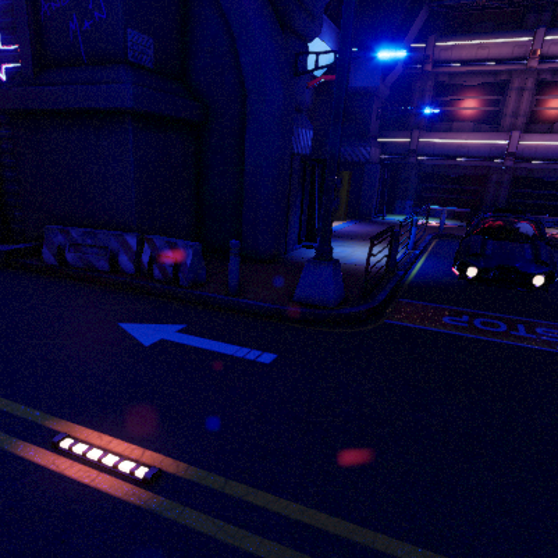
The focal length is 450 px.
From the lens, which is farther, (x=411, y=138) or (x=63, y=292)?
(x=411, y=138)

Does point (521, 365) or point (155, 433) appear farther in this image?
point (521, 365)

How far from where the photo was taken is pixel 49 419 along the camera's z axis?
453 cm

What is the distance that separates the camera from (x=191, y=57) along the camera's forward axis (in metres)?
12.7

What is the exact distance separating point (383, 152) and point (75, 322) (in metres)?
24.7

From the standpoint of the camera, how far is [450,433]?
4902mm

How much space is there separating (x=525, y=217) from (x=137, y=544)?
12.6 metres

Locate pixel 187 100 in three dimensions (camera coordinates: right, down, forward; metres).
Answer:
(-2.35, -4.36, 11.79)

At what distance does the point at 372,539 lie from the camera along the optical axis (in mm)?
3284

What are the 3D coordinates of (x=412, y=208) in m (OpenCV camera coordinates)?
(8.24, -4.19, 29.38)

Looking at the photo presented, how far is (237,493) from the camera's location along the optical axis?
366cm

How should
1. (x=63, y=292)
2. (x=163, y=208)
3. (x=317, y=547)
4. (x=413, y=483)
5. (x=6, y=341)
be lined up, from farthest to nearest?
(x=163, y=208) → (x=63, y=292) → (x=6, y=341) → (x=413, y=483) → (x=317, y=547)

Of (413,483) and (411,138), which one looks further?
(411,138)

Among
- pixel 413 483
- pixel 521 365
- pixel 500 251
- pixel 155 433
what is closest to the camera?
pixel 413 483

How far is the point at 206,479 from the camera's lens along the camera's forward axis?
3801 millimetres

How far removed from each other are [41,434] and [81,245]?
7054 mm

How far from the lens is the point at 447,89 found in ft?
91.3

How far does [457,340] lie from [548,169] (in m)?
23.0

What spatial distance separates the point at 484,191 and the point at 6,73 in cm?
2478

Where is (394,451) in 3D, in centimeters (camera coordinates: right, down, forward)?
(119, 180, 447)

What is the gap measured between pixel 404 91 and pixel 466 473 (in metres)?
28.1

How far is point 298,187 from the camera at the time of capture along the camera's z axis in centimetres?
1446

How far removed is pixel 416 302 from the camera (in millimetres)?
10150
